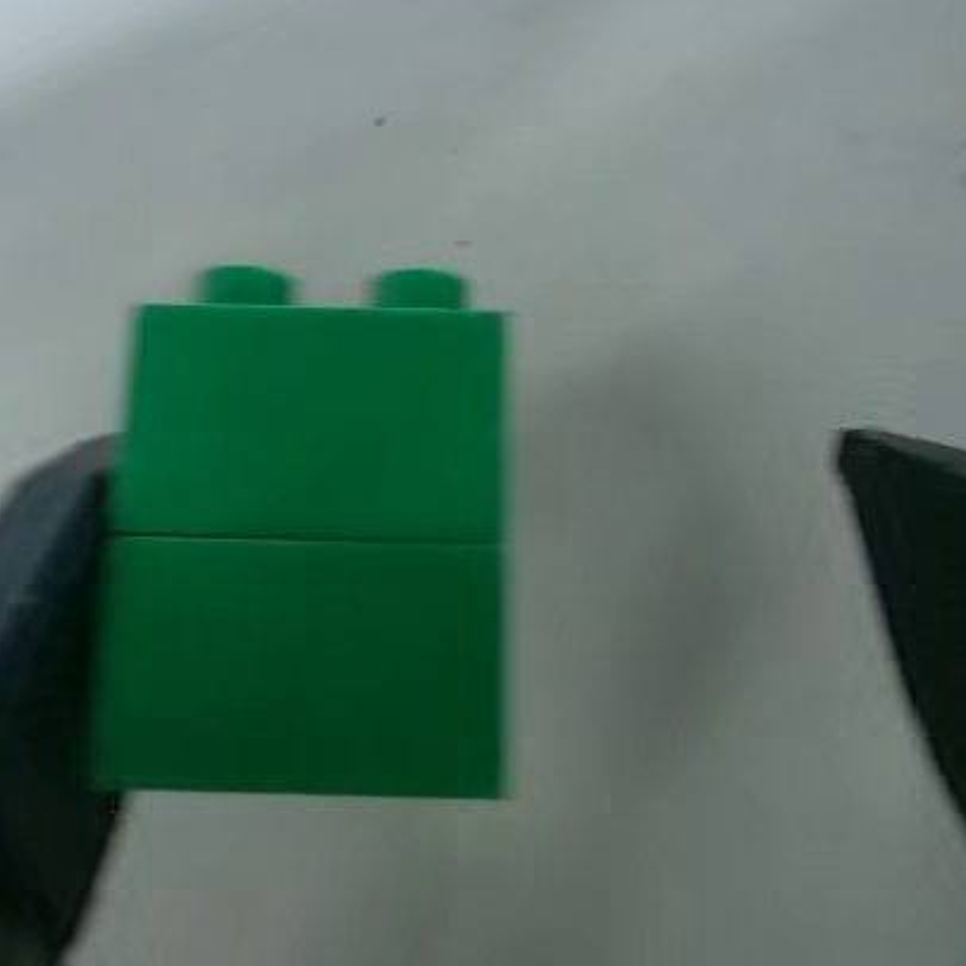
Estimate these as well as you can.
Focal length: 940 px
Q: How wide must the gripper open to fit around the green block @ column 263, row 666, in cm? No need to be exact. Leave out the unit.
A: 2
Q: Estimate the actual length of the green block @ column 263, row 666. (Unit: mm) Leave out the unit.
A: 31
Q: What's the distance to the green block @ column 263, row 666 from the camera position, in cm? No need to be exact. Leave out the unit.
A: 7
